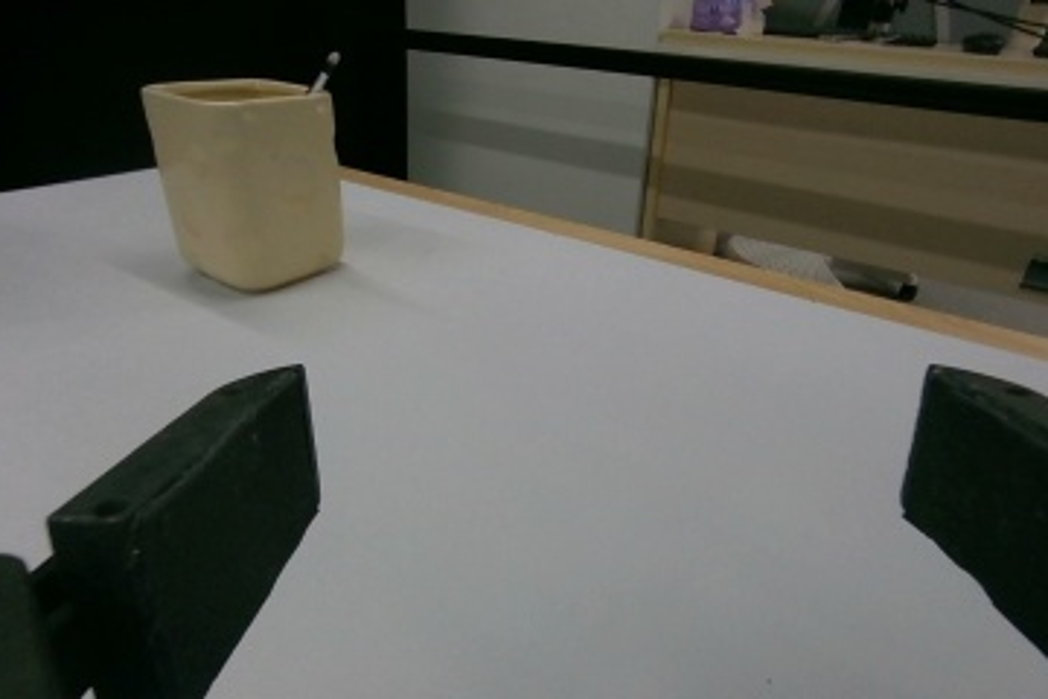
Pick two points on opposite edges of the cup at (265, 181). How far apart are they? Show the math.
True size ≈ 9.8 cm
Edge pixels: (163, 191), (334, 175)
Size in pixels = √((334 − 163)² + (191 − 175)²) = 172 px
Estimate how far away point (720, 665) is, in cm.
17.8
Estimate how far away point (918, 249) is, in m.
1.305
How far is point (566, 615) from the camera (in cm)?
19.0
